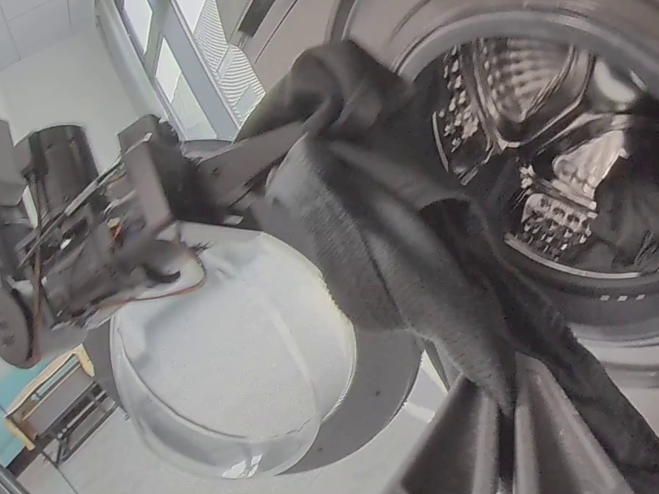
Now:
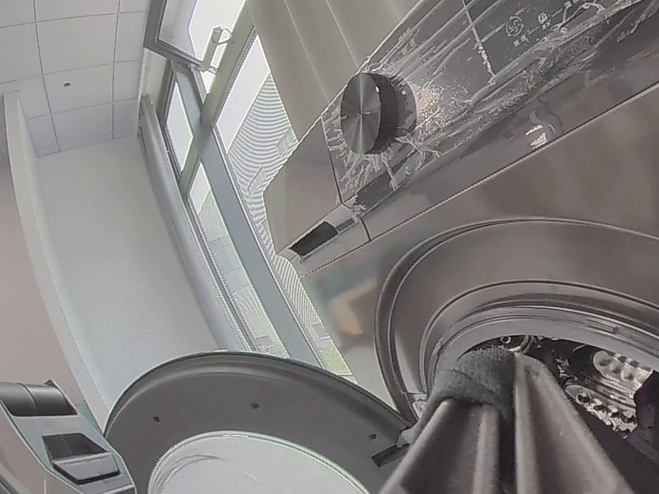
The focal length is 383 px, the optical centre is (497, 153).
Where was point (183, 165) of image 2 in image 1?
[145, 46]
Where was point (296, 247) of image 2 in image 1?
[245, 26]
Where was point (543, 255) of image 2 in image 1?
out of view
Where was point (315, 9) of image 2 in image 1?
out of view
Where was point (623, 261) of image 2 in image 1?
out of view
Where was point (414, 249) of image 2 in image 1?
out of view
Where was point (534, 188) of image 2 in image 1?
out of view
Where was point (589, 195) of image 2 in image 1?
out of view
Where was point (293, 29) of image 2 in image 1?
out of view
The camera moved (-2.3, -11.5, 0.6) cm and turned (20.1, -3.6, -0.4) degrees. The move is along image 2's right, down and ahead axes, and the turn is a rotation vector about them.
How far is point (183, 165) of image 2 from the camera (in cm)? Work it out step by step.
Same point in image 1: (145, 46)
Lens distortion: too large to triangulate
Estimated depth ≈ 286.2 cm
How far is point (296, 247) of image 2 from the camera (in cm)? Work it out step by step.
Same point in image 1: (245, 26)
Lens distortion: too large to triangulate
Estimated depth ≈ 40.9 cm
